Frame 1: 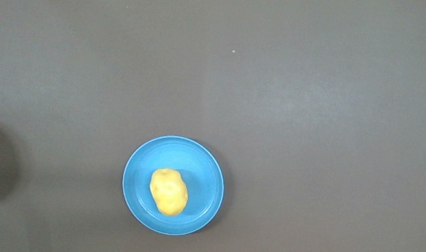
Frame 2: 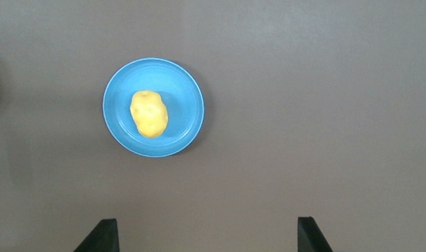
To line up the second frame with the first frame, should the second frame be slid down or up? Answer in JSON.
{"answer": "down"}
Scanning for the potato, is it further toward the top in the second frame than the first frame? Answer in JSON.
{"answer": "yes"}
